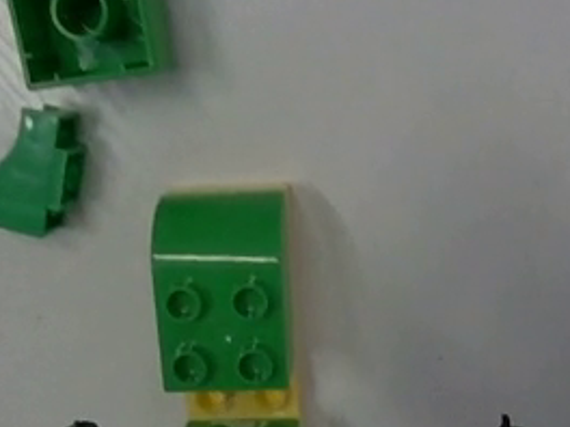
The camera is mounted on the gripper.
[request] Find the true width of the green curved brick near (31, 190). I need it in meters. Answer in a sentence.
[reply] The width of the green curved brick near (31, 190) is 0.019 m.
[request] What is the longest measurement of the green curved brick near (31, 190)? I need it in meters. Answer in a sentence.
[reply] The maximum extent of the green curved brick near (31, 190) is roughly 0.034 m.
